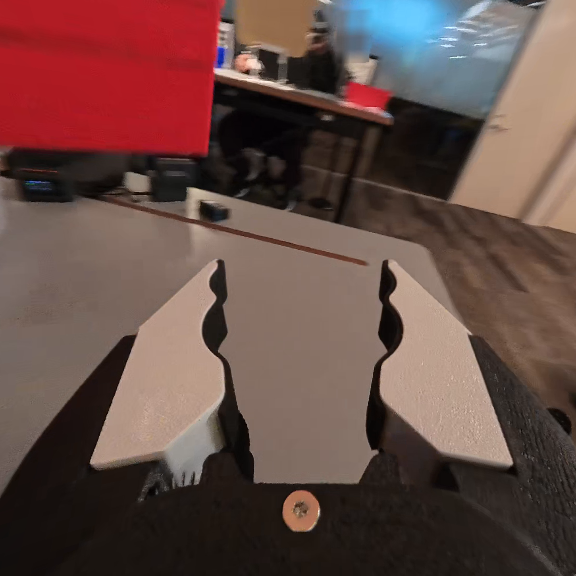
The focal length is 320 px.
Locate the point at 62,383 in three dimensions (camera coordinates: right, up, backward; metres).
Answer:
(-0.209, -0.089, -0.309)

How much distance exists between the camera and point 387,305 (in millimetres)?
103

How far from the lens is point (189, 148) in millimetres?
205

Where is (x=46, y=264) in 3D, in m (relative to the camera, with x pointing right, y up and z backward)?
(-0.321, 0.032, -0.445)

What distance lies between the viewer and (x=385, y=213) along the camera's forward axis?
307.8 cm

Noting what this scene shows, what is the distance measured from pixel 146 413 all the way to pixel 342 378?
326 millimetres

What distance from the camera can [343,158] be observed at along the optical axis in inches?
152.93

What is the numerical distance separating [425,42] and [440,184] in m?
1.453

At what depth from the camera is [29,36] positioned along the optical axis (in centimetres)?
14.3

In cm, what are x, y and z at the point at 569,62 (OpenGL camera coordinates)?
(274.8, 219.8, -297.8)

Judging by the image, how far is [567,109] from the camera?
10.418 feet

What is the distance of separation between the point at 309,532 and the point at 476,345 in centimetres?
6.5

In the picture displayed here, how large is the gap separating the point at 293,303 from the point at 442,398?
0.404m

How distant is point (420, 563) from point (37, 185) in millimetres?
706

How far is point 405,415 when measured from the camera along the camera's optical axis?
6.7 cm

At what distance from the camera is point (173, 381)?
0.078m

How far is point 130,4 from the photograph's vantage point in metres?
0.147

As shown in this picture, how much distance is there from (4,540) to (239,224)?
62.7 centimetres
